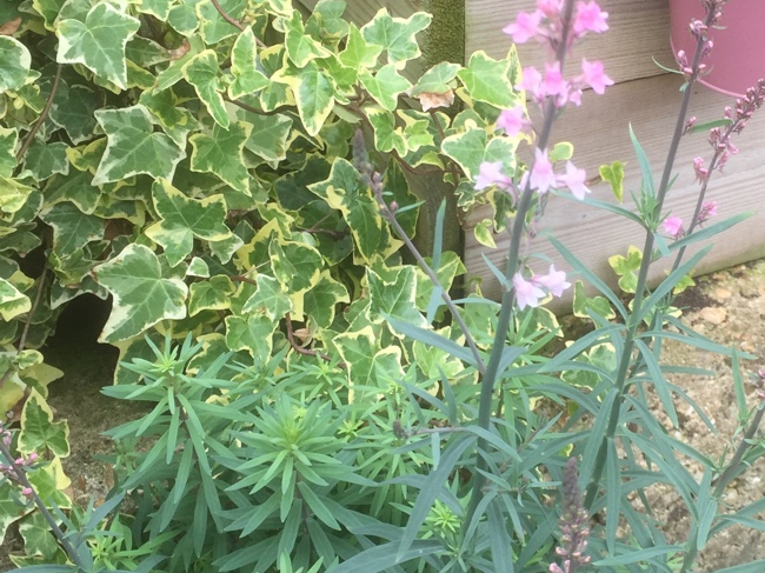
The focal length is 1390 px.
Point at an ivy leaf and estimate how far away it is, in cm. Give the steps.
Position in the image: (139, 293)
Edge pixels: (139, 245), (139, 333)
Apparent size = 333 − 245 = 88 px
Physical size ≈ 5.7 cm
Depth = focal length × physical size ÷ apparent size = 1390 × 5.7 ÷ 88 = 90.0 cm
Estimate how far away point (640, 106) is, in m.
1.013
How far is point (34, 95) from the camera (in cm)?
90.1
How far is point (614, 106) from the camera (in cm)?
100.2
